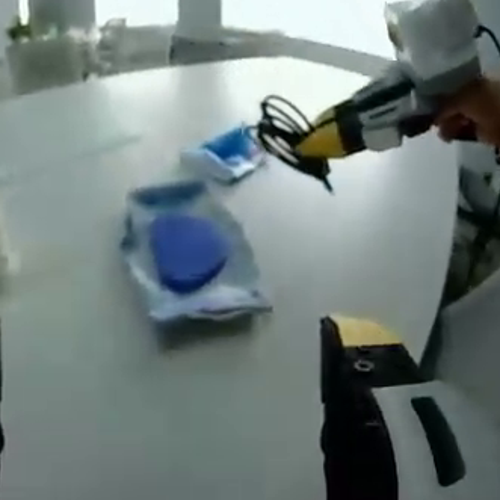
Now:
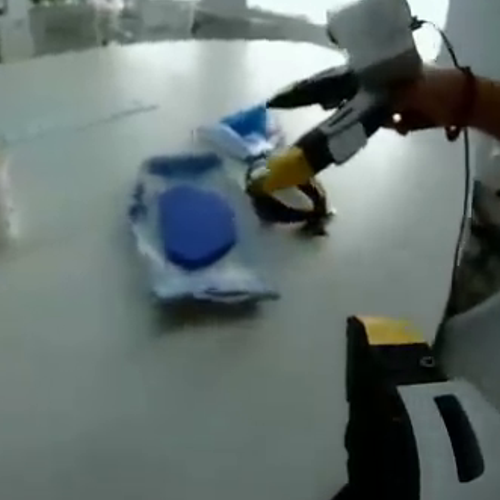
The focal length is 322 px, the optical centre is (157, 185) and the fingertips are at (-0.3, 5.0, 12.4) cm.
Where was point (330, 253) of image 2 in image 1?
[320, 262]
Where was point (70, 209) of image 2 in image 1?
[64, 244]
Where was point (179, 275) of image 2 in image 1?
[173, 299]
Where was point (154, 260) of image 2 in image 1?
[149, 287]
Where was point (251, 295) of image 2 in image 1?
[244, 310]
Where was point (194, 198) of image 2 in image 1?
[182, 224]
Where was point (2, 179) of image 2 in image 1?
out of view
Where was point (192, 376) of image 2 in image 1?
[192, 392]
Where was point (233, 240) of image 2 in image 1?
[223, 261]
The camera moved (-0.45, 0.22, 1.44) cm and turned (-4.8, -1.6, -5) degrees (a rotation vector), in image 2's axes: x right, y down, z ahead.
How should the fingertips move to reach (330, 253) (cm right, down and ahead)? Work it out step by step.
Same point in image 1: (320, 262)
Lens distortion: too large to triangulate
Depth ≈ 29.8 cm
Right of the camera ≈ 18.1 cm
Down from the camera ≈ 7.1 cm
From the fingertips = (right, down, depth) - fingertips = (18.1, 7.1, 29.8) - (-0.3, 5.0, 12.4) = (18.4, 2.1, 17.4) cm
Between the fingers? no
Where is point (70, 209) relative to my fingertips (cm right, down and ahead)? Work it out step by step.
Same point in image 1: (64, 244)
Lens distortion: small
Without the rotation = (64, 244) rotated by (4.8, 1.6, 5) degrees = (71, 208)
Parallax in x = 71 - 70 = 1 px, too small to triangulate
Depth ≈ 33.9 cm
Right of the camera ≈ -9.5 cm
Down from the camera ≈ 2.6 cm
From the fingertips = (right, down, depth) - fingertips = (-9.5, 2.6, 33.9) - (-0.3, 5.0, 12.4) = (-9.2, -2.4, 21.5) cm
Between the fingers? no
